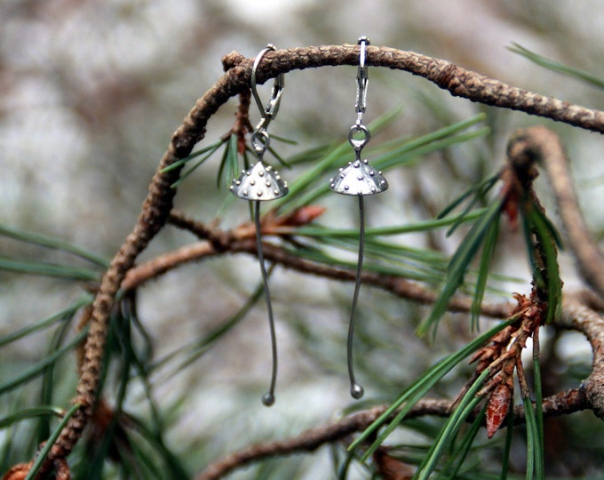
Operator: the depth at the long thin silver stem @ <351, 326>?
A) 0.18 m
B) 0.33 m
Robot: A
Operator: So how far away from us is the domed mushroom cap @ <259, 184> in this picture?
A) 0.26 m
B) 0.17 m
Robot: B
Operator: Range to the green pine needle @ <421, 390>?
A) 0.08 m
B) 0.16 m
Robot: B
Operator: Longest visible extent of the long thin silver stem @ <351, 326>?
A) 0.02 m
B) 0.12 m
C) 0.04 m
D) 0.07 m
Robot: C
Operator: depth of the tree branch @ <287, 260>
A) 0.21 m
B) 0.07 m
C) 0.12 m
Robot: A
